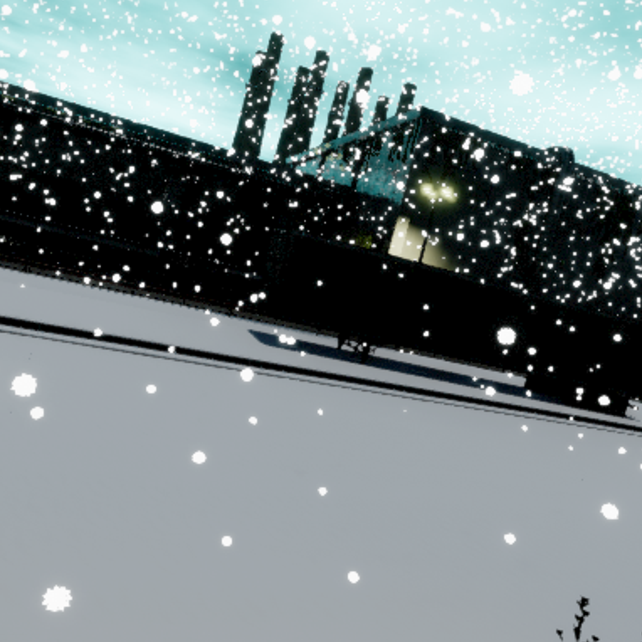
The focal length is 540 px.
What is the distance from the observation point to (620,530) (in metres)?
9.36

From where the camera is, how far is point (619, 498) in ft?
37.1

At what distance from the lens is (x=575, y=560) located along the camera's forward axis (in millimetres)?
7592

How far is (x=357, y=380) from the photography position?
15.4 meters

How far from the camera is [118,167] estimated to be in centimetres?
4067

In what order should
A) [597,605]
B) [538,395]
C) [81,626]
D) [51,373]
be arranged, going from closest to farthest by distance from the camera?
[81,626], [597,605], [51,373], [538,395]

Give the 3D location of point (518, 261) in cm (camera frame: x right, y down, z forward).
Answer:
(1512, -475, 4329)

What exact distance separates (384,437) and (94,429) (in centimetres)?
574

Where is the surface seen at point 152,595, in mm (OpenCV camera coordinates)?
(-1372, 2196, 4326)

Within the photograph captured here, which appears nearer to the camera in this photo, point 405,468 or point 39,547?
point 39,547

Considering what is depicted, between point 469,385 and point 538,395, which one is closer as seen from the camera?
point 469,385

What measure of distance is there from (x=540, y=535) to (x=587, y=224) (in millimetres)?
43656

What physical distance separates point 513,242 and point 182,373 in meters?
36.8

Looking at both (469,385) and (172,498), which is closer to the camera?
(172,498)

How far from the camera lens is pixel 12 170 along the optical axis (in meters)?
23.5

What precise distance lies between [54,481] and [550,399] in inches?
792

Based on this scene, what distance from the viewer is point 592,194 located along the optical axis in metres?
45.6

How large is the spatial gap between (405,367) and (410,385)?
13.3 feet

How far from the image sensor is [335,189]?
154ft

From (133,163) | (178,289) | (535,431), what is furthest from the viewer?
(133,163)

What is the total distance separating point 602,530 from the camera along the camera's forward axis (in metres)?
9.11

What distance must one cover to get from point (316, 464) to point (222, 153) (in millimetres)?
38949

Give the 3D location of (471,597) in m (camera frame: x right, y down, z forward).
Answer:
(1.50, 2.81, 5.84)
